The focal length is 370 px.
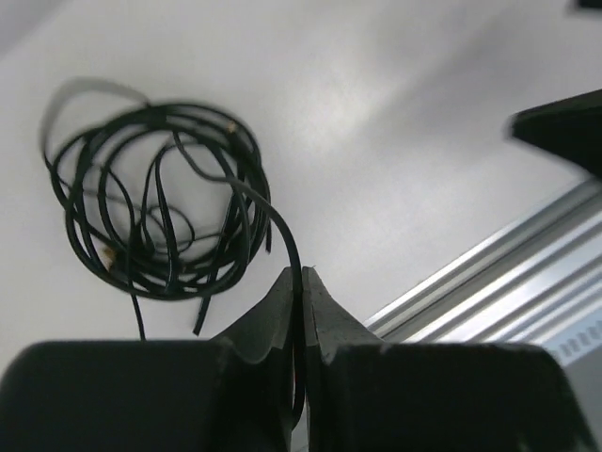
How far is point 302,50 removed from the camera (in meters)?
0.269

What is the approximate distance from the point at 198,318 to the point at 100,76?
204 millimetres

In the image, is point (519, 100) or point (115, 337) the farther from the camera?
point (115, 337)

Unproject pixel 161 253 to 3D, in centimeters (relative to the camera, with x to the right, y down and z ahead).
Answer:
(-11.3, 1.7, 29.3)

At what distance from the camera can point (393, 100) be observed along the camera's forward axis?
0.283 m

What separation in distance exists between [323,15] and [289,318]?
0.248 metres

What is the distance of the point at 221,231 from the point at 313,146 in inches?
3.88

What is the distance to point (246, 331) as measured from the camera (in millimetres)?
82

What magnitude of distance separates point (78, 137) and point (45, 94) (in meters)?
0.039

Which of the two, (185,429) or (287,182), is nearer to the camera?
(185,429)

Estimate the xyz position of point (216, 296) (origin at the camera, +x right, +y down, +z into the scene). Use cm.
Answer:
(-7.4, 5.5, 31.8)

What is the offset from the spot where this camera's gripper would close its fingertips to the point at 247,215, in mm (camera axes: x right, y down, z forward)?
(-40, -30, 129)

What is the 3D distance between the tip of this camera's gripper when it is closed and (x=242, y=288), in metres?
0.178

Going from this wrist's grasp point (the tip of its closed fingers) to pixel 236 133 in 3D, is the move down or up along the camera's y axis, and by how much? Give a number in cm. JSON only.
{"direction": "up", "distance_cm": 8.9}

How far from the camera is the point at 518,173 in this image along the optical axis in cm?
30.5

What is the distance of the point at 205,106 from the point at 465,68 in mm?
199

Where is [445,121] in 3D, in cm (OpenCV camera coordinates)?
(11.2, -8.7, 28.9)

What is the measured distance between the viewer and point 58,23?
0.255 meters

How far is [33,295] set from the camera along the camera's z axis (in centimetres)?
30.9

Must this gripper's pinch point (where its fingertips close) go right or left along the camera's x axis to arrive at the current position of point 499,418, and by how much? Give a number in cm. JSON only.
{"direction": "right", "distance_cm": 1.8}

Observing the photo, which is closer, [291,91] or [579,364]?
[291,91]

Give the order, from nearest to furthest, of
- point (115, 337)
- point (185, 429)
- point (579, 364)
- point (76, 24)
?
point (185, 429)
point (76, 24)
point (115, 337)
point (579, 364)

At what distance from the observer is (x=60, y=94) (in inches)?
10.54

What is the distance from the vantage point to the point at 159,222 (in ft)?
0.967

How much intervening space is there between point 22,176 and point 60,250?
0.063 m

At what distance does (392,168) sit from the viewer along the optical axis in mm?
297

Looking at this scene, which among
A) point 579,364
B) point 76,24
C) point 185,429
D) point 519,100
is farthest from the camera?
point 579,364
